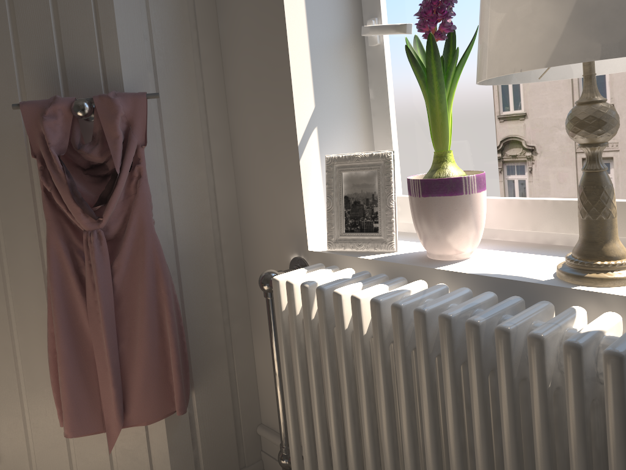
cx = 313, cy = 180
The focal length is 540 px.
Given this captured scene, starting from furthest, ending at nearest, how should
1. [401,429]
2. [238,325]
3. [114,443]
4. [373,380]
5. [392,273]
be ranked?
1. [238,325]
2. [114,443]
3. [392,273]
4. [373,380]
5. [401,429]

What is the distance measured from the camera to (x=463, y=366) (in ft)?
2.77

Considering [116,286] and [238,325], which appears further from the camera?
[238,325]

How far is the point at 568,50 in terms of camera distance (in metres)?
0.71

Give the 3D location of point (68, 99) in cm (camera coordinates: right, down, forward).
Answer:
(-57, -19, 126)

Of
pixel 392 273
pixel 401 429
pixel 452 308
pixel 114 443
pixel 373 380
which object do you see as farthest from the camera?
pixel 114 443

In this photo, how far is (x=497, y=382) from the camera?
2.64 ft

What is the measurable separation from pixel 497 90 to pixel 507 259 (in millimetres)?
364

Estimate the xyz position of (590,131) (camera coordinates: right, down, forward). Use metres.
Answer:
(0.43, -0.07, 0.83)

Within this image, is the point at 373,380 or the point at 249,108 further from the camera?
the point at 249,108

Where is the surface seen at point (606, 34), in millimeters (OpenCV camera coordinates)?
(377, -188, 694)

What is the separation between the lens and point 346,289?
1.00 m

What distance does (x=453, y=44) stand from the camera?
1.13 m

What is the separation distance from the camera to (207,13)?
57.2 inches

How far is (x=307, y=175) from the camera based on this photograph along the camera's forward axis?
4.26 feet

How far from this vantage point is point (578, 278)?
0.84 m

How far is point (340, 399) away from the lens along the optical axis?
47.5 inches

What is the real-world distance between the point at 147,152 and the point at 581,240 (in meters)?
0.98

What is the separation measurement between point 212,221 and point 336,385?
1.97 ft

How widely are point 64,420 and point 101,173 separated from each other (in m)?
0.59

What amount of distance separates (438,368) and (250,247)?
729 mm

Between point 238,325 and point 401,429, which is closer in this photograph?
point 401,429

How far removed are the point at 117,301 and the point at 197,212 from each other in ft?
0.96
